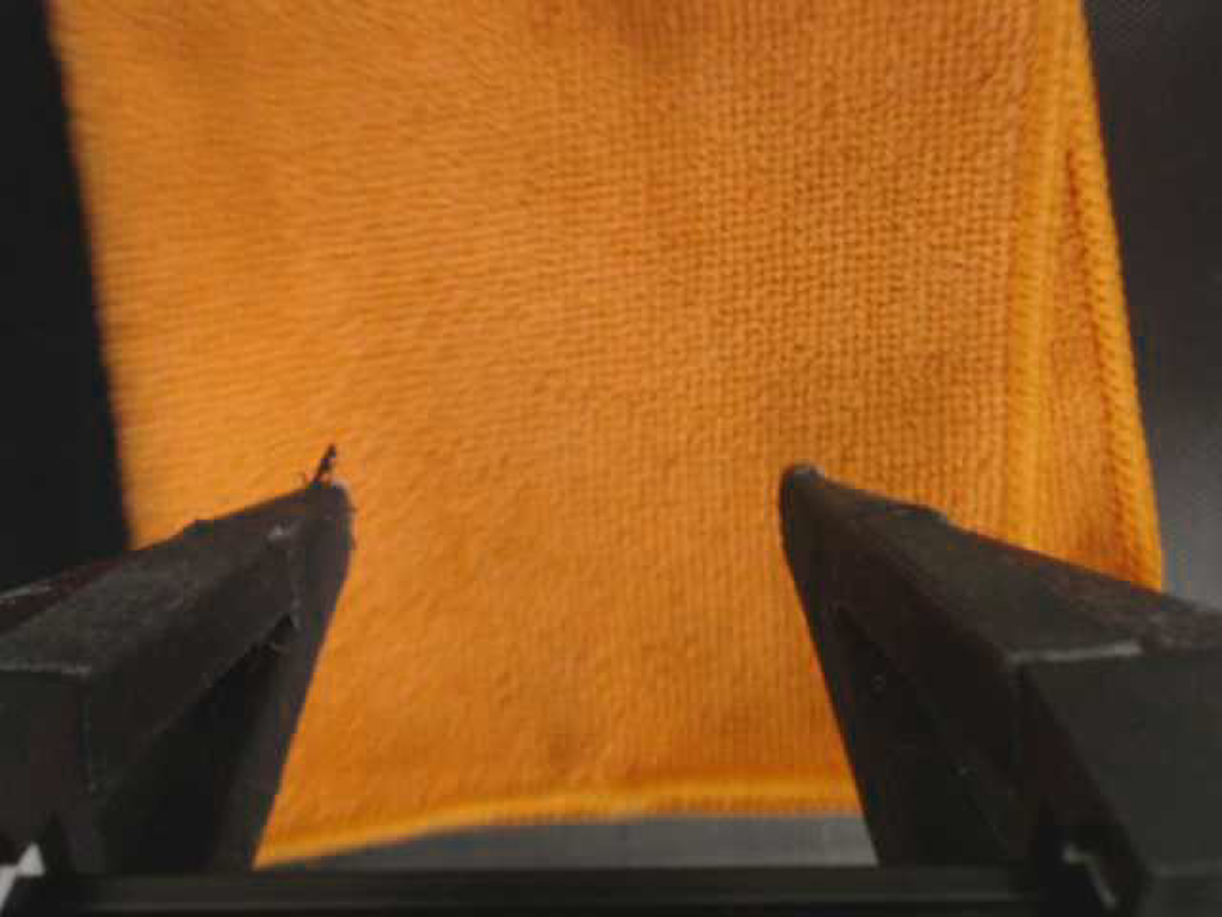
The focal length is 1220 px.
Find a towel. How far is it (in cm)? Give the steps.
Position in the image: (611, 287)
Opposite edges: (121, 436), (1129, 346)
Size in the image = √((1129 - 121)² + (436 - 346)²) = 1012 px
Real size ≈ 16.2 cm
Depth = focal length × real size / size in the image = 1220 × 16.2 / 1012 = 19.5 cm
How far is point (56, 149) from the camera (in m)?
0.195
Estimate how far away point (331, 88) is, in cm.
18.6
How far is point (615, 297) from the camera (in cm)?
18.6
